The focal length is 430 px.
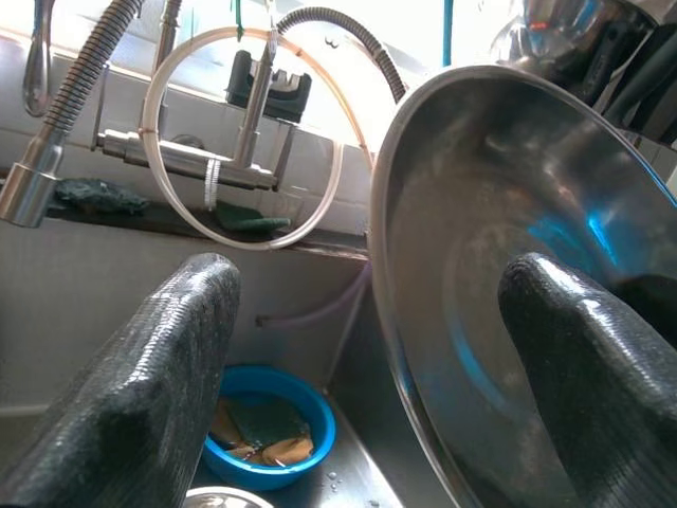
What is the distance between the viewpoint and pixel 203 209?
45.8 cm

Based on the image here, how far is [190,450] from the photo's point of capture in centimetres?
7.1

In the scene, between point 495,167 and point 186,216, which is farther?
point 186,216

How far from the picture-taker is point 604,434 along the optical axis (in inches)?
2.53

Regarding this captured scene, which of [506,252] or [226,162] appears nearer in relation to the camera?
[506,252]

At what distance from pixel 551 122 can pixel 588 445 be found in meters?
0.16

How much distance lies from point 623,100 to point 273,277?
0.43m

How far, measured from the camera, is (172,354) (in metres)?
0.06

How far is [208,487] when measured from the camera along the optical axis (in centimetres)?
42.3

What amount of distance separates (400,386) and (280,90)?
1.541 feet

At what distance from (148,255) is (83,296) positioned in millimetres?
75

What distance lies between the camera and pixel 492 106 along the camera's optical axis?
17.0 centimetres

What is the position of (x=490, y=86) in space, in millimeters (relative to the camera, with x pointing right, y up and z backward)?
(58, 65, -162)

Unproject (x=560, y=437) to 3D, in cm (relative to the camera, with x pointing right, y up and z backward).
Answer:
(3.8, -3.3, -7.3)

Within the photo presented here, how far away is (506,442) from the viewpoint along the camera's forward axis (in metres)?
0.13

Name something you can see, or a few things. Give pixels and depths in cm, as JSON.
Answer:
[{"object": "blue dish", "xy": [269, 429], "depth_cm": 49.1}]

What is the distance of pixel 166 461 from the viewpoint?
6.1 centimetres

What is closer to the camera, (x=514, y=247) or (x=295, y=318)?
(x=514, y=247)
